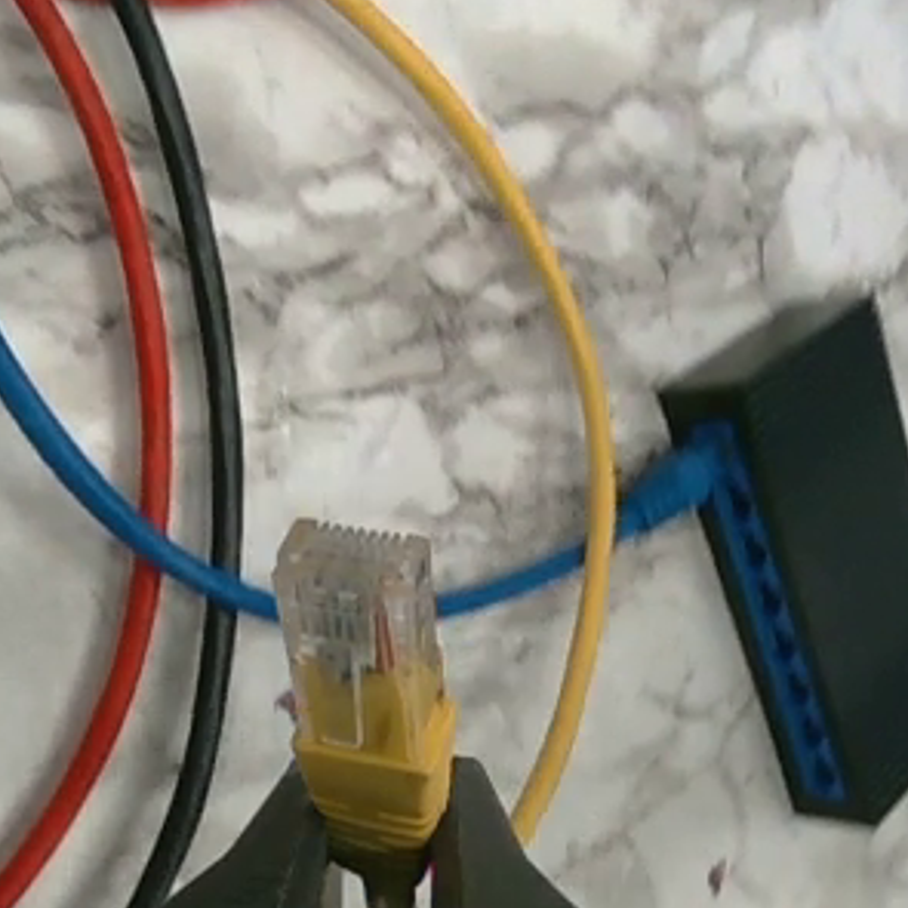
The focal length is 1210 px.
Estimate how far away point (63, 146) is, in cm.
22.1
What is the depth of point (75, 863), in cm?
23.1
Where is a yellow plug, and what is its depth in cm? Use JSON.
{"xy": [352, 586], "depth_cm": 9.7}
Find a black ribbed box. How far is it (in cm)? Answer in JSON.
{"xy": [817, 524], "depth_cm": 32.3}
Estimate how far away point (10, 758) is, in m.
0.22
